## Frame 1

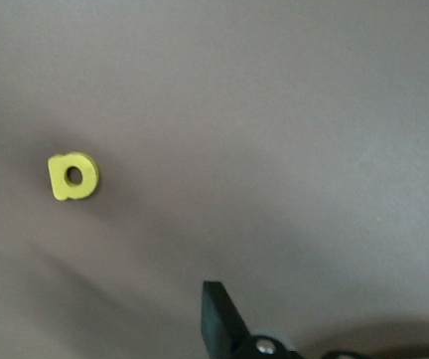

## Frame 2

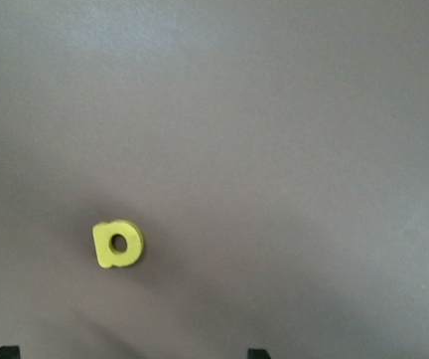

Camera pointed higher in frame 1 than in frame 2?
no
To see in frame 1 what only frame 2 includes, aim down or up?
up
